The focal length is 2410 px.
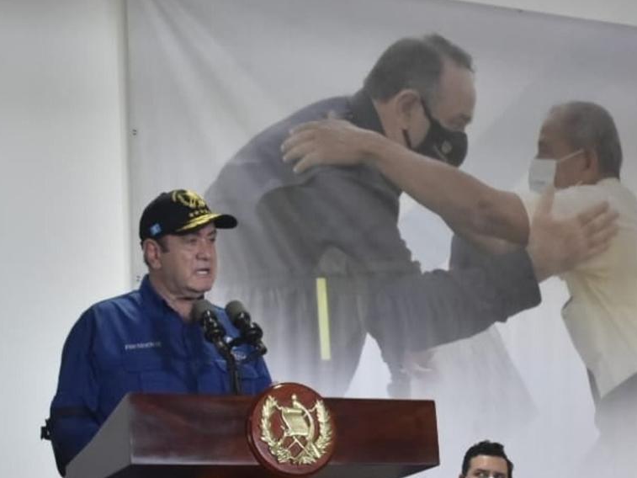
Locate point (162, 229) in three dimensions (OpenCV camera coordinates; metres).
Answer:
(-0.27, -0.02, 4.20)

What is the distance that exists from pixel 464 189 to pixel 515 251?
22 centimetres

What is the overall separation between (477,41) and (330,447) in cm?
366

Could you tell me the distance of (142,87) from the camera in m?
6.01

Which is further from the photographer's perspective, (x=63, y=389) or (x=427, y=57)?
(x=427, y=57)

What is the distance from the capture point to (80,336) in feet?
13.4

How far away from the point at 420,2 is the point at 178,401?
3.77m

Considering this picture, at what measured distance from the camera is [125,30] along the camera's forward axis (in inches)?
242

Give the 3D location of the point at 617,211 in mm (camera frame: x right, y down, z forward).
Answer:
(834, -76, 6726)

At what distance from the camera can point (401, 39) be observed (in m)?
6.68

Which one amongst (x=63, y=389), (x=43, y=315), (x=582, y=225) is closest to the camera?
(x=63, y=389)

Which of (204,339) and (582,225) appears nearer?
(204,339)

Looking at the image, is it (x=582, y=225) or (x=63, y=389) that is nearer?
(x=63, y=389)

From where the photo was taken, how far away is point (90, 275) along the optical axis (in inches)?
227

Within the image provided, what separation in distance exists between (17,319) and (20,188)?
36 centimetres

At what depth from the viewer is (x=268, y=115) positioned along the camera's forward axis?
624 cm

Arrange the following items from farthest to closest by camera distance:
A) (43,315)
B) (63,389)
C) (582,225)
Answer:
(582,225), (43,315), (63,389)

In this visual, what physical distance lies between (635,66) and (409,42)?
72 cm

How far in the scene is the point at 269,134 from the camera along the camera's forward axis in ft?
20.4

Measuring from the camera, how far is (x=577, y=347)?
6490 millimetres

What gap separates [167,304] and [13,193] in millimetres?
1596

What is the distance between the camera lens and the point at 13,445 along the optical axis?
211 inches

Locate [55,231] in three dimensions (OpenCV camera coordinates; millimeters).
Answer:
(-628, -19, 5766)
